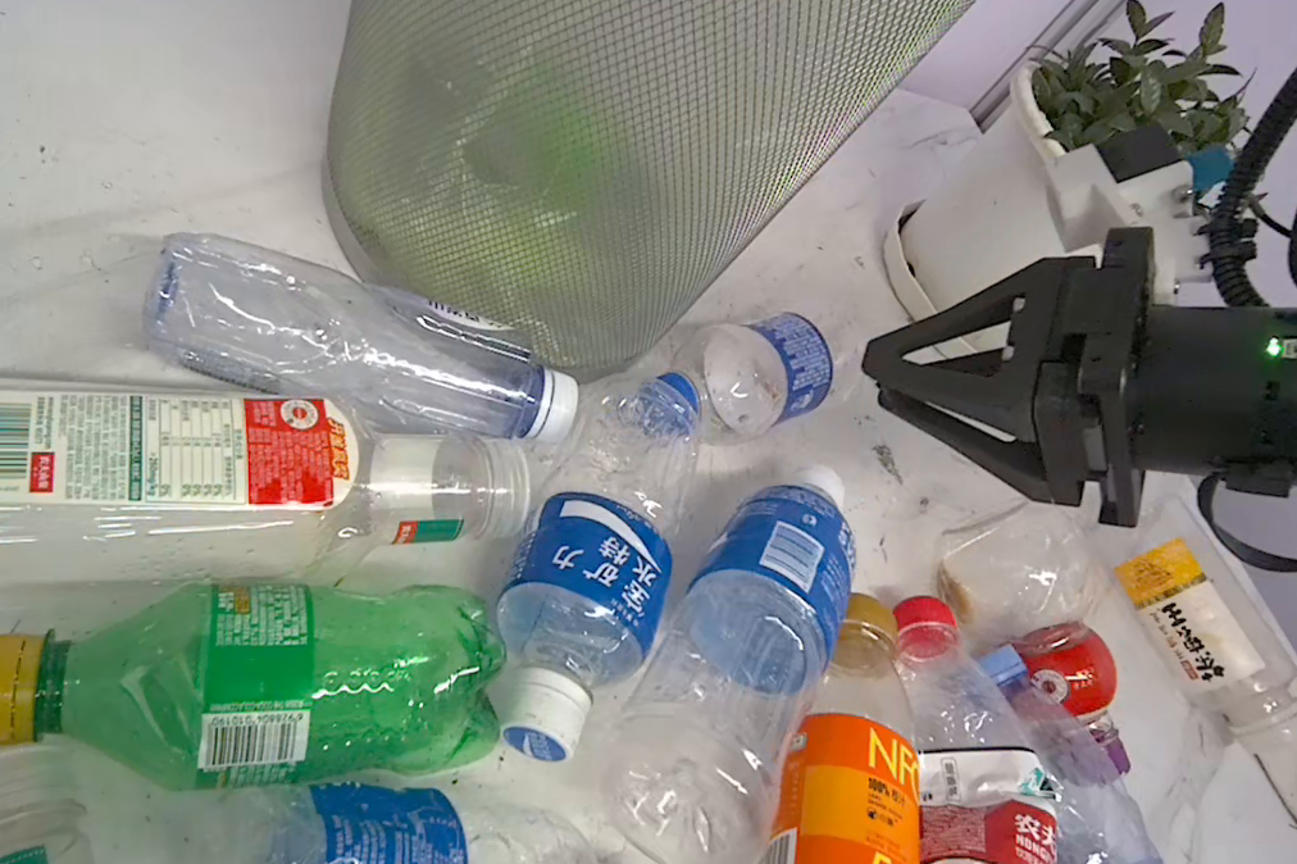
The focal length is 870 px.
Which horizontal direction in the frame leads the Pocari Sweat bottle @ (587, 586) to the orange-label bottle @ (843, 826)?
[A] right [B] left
A
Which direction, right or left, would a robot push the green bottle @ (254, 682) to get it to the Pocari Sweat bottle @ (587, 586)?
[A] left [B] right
B
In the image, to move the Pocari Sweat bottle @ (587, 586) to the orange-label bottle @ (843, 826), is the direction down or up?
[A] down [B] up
A
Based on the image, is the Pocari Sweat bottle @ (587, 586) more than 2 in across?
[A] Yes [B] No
A
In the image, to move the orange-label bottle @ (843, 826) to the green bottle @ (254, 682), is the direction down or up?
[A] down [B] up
B
